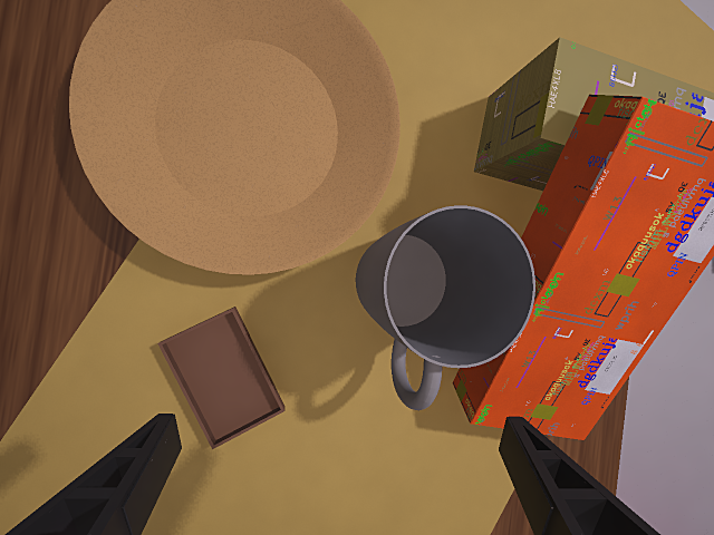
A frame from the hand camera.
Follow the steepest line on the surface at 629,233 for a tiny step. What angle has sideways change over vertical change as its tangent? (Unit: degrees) Around 64°.
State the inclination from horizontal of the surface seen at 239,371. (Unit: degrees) Around 0°.
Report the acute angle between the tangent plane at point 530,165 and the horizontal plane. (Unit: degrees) Around 90°.
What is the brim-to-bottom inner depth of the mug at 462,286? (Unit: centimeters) Around 9.9cm.
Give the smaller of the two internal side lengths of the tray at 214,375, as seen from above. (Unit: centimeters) Around 4.8cm.
